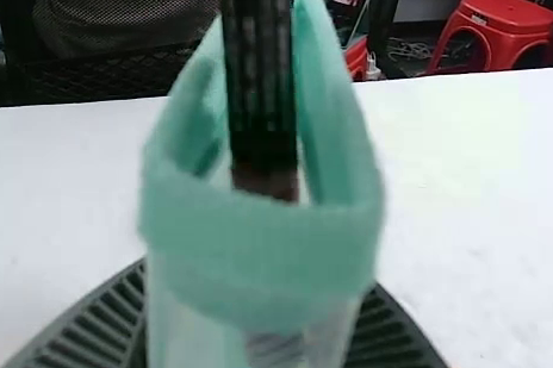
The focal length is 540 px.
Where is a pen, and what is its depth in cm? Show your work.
Position in the image: (255, 43)
Endpoints: (223, 34), (290, 32)
Span in the image = √((290 - 223)² + (34 - 32)²) = 67 px
Real span ≈ 1.0 cm
Distance = focal length · real span / span in the image = 540 · 1.0 / 67 = 8.1 cm
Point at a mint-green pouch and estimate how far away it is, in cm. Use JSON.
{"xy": [260, 223], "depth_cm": 6.9}
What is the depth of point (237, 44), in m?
0.081
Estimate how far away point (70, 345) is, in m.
0.098
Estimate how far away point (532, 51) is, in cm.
202.8
